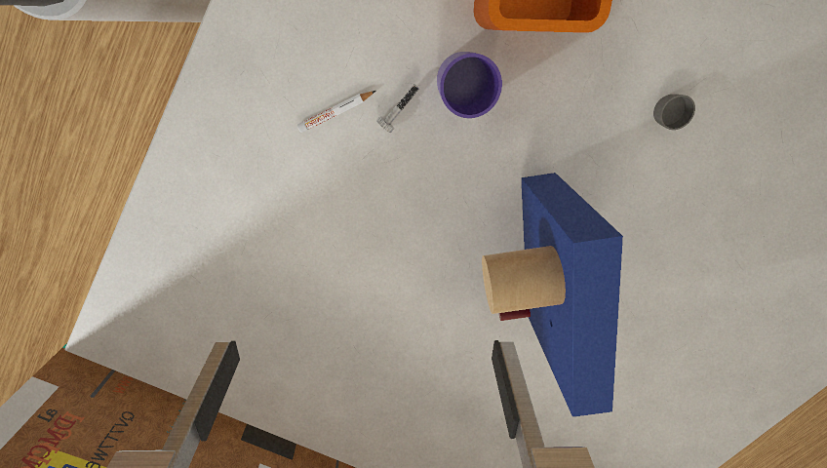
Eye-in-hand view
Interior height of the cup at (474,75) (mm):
47 mm
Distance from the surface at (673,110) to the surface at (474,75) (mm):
212 mm
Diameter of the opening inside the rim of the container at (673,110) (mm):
31 mm
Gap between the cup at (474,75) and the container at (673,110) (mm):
174 mm
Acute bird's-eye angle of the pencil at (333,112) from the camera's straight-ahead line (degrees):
69 deg
